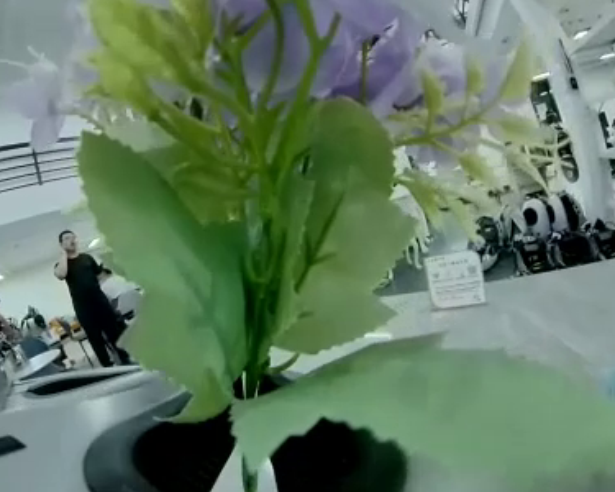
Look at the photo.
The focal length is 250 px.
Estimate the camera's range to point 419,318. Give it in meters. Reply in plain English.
In this image, the depth of point 419,318 is roughly 0.530 meters.

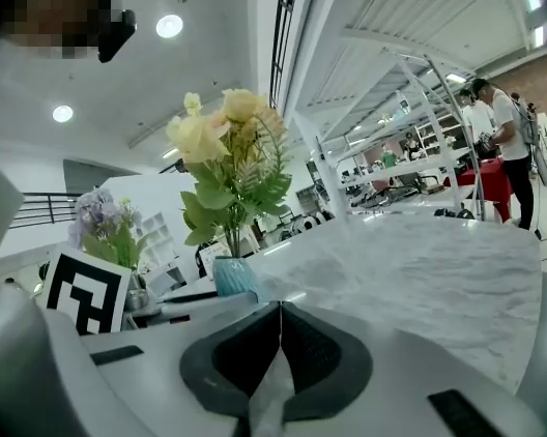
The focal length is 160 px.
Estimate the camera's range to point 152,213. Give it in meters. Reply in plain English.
In this image, the depth of point 152,213 is roughly 3.235 meters.

